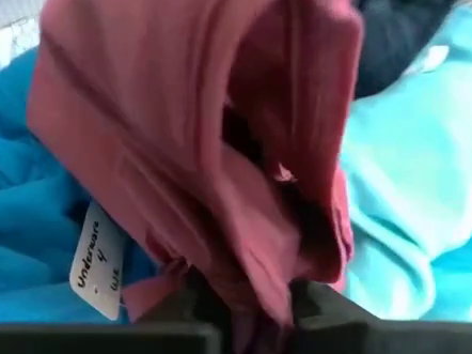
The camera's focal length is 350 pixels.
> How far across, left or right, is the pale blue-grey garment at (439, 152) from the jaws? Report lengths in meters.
right 0.108 m
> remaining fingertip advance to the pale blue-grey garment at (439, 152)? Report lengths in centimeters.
7.1 cm
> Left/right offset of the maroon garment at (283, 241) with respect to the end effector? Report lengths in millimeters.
right 10 mm
